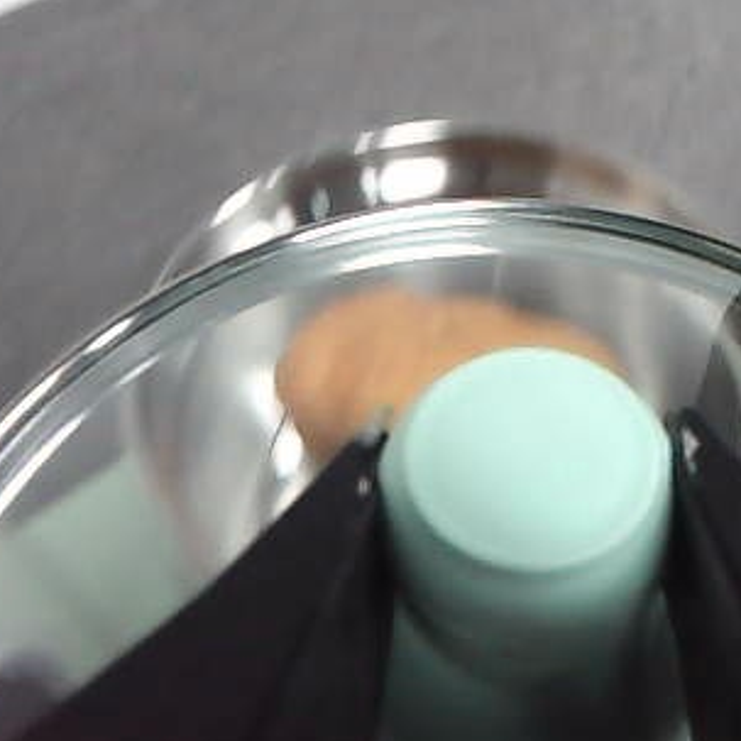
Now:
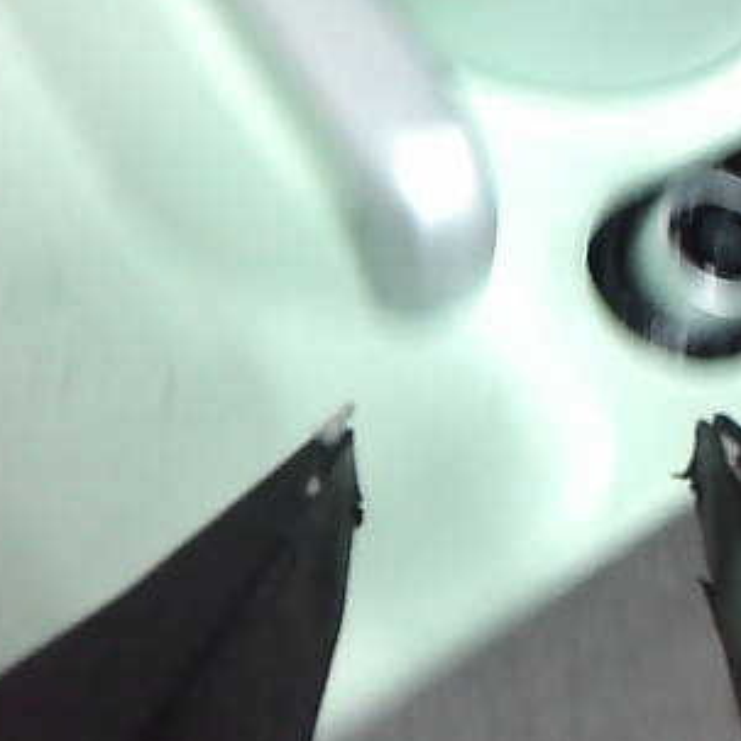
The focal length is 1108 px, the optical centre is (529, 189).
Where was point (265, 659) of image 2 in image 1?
on the gripper
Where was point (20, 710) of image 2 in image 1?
on the gripper
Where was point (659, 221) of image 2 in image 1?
out of view
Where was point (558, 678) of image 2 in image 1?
out of view
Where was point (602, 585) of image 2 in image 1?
out of view
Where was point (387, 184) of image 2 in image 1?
out of view
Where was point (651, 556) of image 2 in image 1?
out of view
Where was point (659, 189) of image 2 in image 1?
out of view
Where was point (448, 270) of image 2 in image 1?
out of view
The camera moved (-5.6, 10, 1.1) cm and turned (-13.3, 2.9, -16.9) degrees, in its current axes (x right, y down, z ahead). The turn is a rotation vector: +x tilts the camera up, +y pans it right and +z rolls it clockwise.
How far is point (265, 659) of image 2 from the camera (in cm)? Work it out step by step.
Same point in image 1: it moves with the camera, so can't triangulate
Estimated depth ≈ 9.1 cm
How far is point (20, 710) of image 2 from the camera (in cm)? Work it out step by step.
Same point in image 1: it moves with the camera, so can't triangulate
Estimated depth ≈ 7.2 cm
